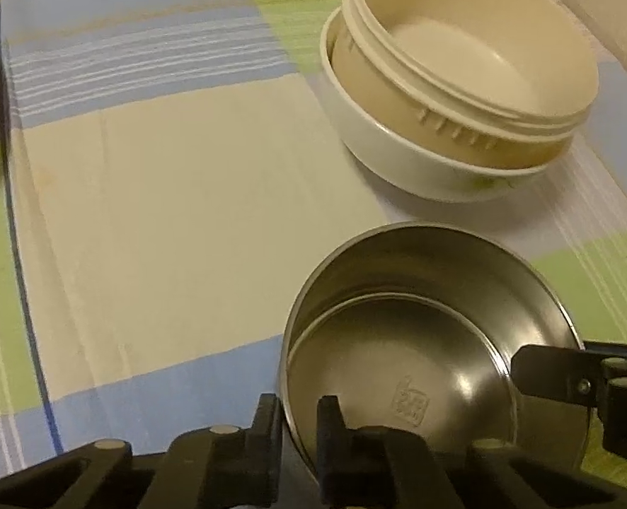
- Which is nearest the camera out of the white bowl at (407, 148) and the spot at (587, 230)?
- the white bowl at (407, 148)
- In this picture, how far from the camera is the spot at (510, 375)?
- 18.0 centimeters
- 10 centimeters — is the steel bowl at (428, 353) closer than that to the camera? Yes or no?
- no
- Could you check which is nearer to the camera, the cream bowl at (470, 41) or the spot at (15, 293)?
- the spot at (15, 293)
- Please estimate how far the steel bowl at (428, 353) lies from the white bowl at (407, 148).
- 8.0 centimeters
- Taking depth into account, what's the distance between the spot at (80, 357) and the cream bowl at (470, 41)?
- 24.1 centimeters
